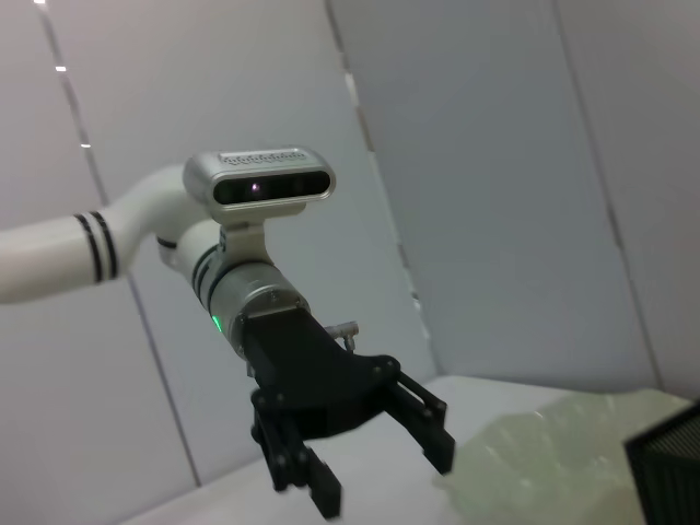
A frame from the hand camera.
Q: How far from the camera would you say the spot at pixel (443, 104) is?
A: About 0.864 m from the camera.
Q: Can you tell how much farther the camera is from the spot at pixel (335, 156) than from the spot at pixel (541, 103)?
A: Something like 0.294 m.
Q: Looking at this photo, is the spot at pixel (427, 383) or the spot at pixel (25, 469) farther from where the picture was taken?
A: It would be the spot at pixel (427, 383).
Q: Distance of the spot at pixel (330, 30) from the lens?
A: Depth: 1.024 m.
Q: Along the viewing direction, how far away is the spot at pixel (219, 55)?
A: About 0.946 m from the camera.
